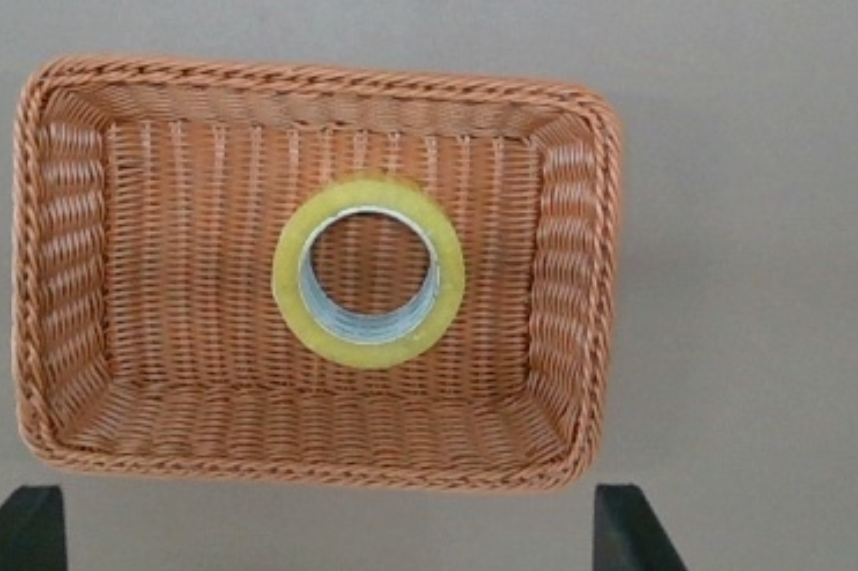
If a report wrongly lists one of the tape or the brown basket at (163, 169) as the larger, which one does it list?
Answer:
the tape
Say someone nudges the brown basket at (163, 169) straight toward the middle of the picture. Would it slide right or left?
Answer:
right
